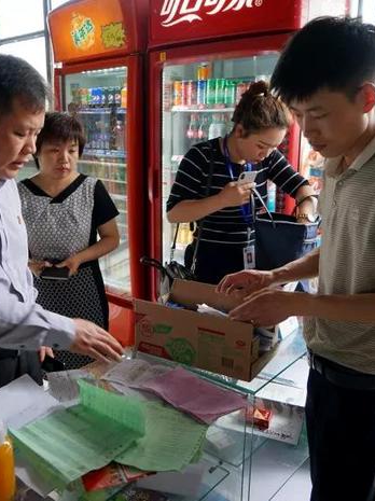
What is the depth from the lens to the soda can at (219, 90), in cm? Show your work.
Edges: (220, 78), (219, 106)
True size across the line of sight: about 17.5 cm
Size in pixels = sqrt((220 - 219)^2 + (106 - 78)^2) = 28 px
Focal length: about 480 px
Distance = focal length * true size / size in pixels = 480 * 17.5 / 28 = 300.0 cm
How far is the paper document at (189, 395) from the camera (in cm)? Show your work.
Edges: (143, 384), (246, 405)
True size across the line of sight: about 26.9 cm
Size in pixels = sqrt((246 - 143)^2 + (405 - 384)^2) = 105 px
Distance = focal length * true size / size in pixels = 480 * 26.9 / 105 = 123.0 cm
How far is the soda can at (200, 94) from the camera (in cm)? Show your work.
Edges: (201, 79), (200, 106)
True size across the line of sight: about 17.6 cm
Size in pixels = sqrt((201 - 200)^2 + (106 - 79)^2) = 27 px
Distance = focal length * true size / size in pixels = 480 * 17.6 / 27 = 312.9 cm
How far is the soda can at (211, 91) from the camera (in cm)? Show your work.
Edges: (211, 78), (210, 107)
True size across the line of sight: about 18.8 cm
Size in pixels = sqrt((211 - 210)^2 + (107 - 78)^2) = 29 px
Distance = focal length * true size / size in pixels = 480 * 18.8 / 29 = 311.2 cm
